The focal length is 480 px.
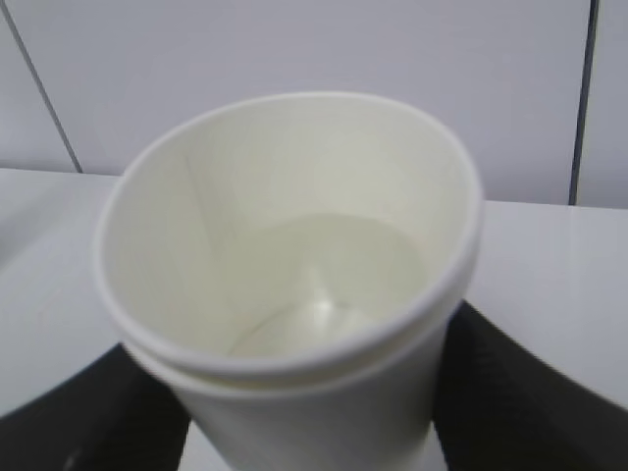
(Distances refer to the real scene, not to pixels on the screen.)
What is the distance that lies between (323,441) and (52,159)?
466 millimetres

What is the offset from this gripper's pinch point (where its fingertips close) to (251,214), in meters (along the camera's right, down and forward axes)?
(-0.015, -0.026, 0.002)

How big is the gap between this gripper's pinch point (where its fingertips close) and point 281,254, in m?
0.022

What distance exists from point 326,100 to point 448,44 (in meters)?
0.180

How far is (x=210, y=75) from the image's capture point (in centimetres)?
33.3

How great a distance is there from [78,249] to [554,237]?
0.299m

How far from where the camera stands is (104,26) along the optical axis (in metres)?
0.344

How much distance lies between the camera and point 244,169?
4.56 inches

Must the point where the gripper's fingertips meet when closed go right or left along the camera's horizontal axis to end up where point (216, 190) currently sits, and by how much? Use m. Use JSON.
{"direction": "left", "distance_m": 0.023}

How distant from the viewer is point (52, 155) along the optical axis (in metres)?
0.456

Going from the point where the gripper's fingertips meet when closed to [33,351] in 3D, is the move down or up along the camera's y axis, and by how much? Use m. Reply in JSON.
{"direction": "down", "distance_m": 0.045}

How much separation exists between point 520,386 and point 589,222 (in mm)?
215

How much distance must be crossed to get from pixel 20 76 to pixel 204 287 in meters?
0.391

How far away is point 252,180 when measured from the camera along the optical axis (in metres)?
0.118

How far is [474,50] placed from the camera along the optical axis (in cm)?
25.7

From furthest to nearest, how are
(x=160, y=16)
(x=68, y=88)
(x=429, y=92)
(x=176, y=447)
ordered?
(x=68, y=88), (x=160, y=16), (x=429, y=92), (x=176, y=447)

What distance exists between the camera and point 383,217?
0.392 feet

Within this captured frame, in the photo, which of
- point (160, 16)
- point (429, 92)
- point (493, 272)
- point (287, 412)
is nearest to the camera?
point (287, 412)

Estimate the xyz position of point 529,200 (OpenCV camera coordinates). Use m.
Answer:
(0.129, -0.010, 0.293)

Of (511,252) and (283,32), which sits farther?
(283,32)

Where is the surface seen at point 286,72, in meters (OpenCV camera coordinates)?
(-0.019, -0.093, 0.309)

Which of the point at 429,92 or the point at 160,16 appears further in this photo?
the point at 160,16

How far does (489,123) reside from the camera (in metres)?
0.277

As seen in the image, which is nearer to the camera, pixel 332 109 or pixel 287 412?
pixel 287 412

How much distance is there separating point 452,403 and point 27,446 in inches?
2.96

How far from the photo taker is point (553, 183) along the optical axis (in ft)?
0.921

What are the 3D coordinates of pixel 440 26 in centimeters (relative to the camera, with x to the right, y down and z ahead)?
(6.6, -10.1, 25.7)
